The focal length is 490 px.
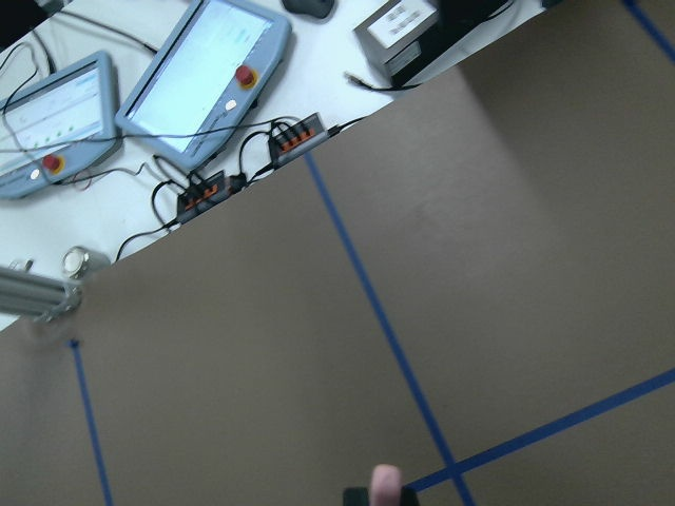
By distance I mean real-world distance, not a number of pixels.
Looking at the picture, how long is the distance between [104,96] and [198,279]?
45.3 centimetres

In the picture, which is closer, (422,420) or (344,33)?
(422,420)

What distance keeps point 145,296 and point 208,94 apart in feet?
1.13

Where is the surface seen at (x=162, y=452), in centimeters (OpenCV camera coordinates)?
(-20.6, 23.7, 57.2)

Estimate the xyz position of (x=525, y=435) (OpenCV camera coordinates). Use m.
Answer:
(0.175, 0.173, 0.457)

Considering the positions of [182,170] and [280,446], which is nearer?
[280,446]

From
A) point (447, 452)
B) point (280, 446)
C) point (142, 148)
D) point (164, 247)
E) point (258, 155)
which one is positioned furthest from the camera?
point (142, 148)

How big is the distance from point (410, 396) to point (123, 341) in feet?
1.24

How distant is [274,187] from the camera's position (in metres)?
0.62

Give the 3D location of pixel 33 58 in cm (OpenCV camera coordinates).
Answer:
(-61.1, -38.6, 97.1)

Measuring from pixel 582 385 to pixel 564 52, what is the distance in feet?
1.18

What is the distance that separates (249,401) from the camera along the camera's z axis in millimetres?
554

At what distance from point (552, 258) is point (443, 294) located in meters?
0.11

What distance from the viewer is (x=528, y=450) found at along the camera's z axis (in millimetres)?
454

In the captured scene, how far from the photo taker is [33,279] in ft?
1.98

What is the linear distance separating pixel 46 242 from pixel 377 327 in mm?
646

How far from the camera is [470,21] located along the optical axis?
0.69 metres

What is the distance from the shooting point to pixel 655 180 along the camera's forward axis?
1.571ft

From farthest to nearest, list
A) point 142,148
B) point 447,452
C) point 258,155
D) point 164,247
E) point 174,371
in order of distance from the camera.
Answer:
point 142,148 → point 258,155 → point 164,247 → point 174,371 → point 447,452

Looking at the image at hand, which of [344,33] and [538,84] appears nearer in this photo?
[538,84]

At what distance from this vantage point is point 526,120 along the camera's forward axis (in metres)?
0.54

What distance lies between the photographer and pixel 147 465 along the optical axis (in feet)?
1.88

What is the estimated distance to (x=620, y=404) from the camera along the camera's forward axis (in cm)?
44.0
